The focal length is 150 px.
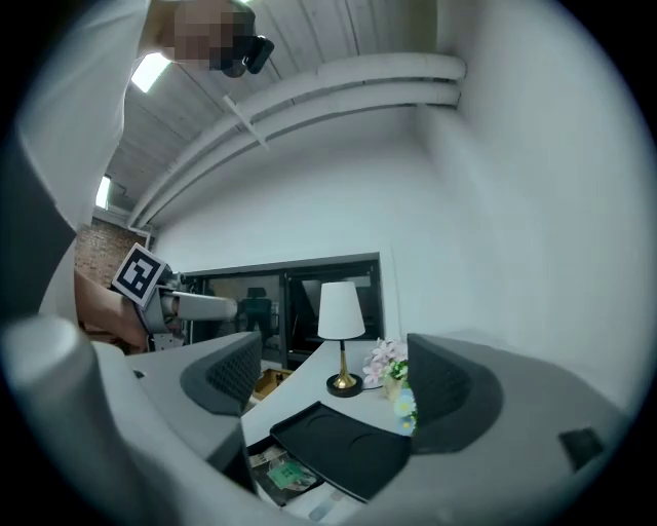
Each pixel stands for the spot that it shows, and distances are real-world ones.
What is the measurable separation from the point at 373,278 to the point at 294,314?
889 mm

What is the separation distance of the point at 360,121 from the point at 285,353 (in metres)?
2.333

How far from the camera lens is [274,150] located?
139.4cm

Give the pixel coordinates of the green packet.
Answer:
(282, 473)

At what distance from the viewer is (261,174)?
1.538 meters

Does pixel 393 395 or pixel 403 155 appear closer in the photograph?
pixel 393 395

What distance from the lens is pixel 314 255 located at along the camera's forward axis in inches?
46.74

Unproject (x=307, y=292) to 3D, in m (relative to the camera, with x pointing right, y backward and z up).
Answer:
(-0.237, -1.541, -0.325)

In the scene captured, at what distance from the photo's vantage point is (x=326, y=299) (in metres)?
0.477

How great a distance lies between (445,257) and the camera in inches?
35.42

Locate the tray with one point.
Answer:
[339, 447]

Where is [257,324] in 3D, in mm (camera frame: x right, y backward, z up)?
(-875, -1659, -759)

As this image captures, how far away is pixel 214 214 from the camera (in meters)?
1.665

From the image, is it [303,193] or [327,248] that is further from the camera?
[303,193]

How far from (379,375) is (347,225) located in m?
0.992

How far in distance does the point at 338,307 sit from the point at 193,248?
2.292 meters

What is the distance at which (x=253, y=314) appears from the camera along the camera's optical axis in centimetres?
168.3

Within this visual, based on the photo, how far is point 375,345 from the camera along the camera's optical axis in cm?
84.9
